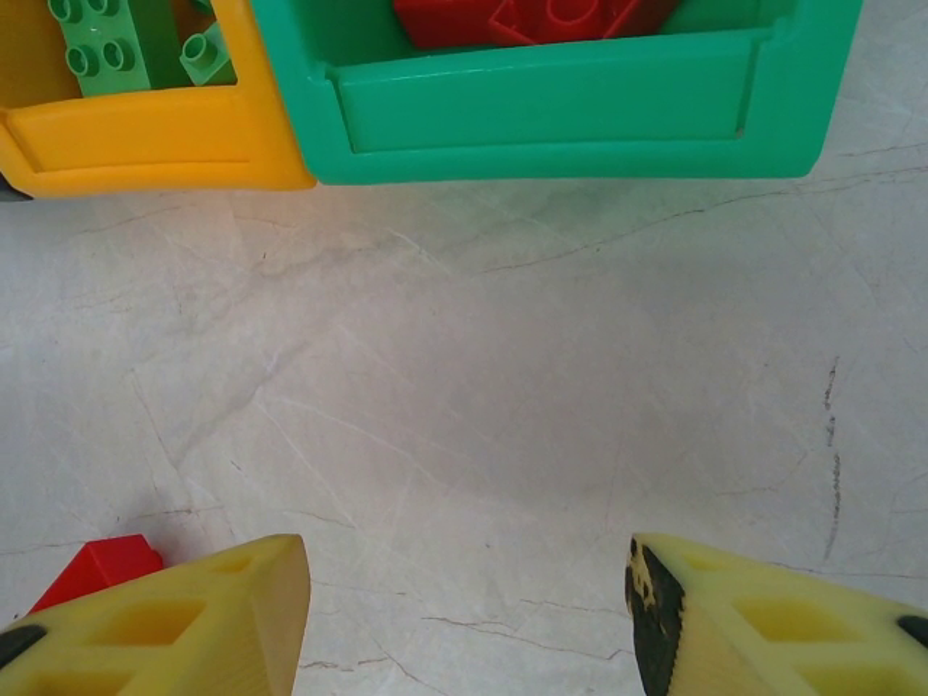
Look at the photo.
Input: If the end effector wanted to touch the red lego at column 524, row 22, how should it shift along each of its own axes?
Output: right by 1.6 cm / up by 8.4 cm / forward by 10.5 cm
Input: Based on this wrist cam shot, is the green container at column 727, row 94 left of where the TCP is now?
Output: no
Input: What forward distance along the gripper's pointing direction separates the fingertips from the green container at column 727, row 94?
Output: 5.6 cm
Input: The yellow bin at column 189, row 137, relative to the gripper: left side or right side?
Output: left
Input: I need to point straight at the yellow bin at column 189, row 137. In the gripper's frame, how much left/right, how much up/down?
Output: left by 7.8 cm / up by 5.6 cm
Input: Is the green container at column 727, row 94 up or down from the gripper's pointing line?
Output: up
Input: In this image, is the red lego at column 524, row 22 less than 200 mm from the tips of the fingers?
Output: yes
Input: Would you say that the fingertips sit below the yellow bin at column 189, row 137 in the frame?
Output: yes
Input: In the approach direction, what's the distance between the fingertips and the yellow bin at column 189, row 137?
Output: 10.3 cm
